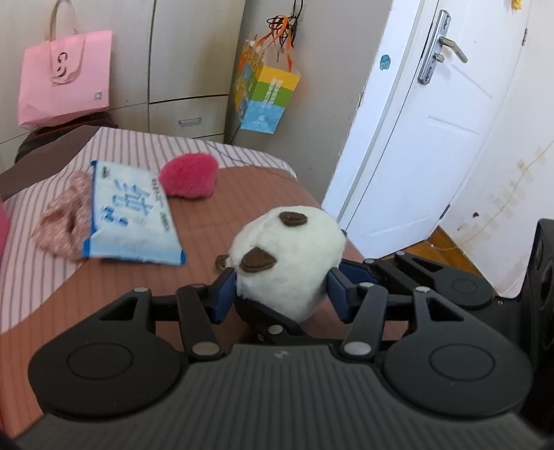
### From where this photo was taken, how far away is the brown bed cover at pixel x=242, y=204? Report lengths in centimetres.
27.8 centimetres

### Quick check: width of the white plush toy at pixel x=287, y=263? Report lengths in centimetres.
5.8 centimetres

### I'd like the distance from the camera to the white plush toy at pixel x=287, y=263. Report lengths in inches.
5.3 inches

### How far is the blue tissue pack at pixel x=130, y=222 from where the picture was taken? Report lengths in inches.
7.2 inches

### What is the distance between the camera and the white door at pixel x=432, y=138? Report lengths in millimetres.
716 millimetres

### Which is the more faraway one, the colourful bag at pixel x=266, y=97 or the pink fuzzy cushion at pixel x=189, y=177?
the colourful bag

